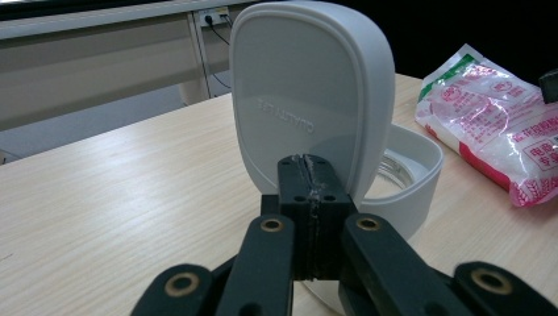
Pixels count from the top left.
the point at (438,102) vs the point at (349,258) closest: point at (349,258)
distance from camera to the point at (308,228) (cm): 8.4
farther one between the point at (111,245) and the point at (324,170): point at (111,245)
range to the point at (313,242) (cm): 8.5
